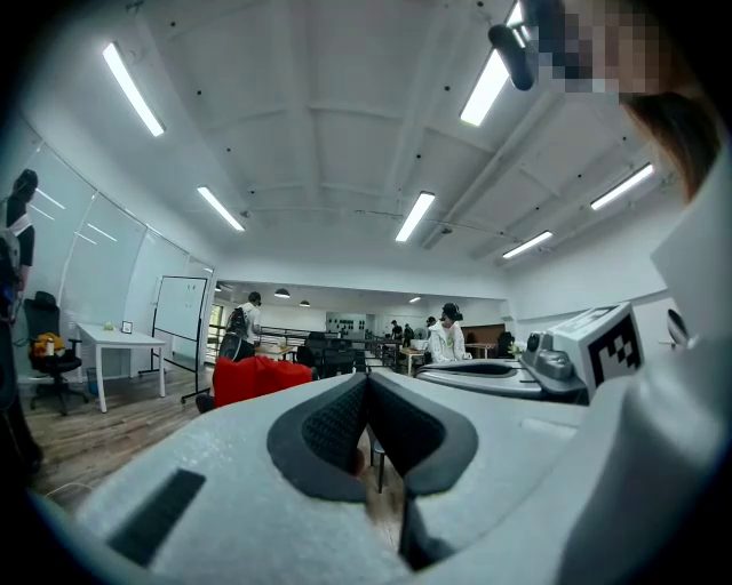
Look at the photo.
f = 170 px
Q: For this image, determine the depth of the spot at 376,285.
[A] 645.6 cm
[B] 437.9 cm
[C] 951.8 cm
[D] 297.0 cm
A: B
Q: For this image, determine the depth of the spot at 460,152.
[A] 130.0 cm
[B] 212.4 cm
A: B
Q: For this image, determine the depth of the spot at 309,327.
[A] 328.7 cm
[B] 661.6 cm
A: B
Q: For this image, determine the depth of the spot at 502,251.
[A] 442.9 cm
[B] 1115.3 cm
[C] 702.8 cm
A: A
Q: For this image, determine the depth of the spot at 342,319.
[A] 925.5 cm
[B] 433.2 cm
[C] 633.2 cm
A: C
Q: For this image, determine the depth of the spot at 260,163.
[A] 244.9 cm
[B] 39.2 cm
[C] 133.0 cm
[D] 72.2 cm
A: A
